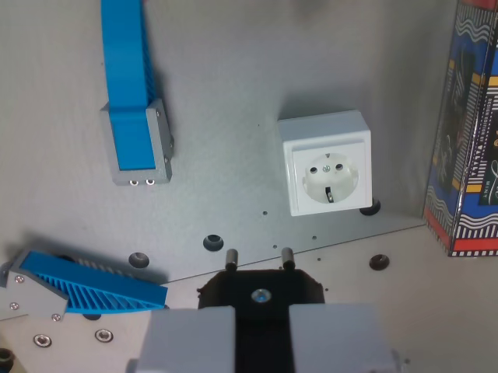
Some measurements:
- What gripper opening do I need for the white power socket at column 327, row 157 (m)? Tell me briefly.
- It's about 0.059 metres across.
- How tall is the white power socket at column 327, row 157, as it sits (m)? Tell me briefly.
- It stands 0.053 metres high.
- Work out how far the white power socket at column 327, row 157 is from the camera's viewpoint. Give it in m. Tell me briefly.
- Depth: 0.331 metres.
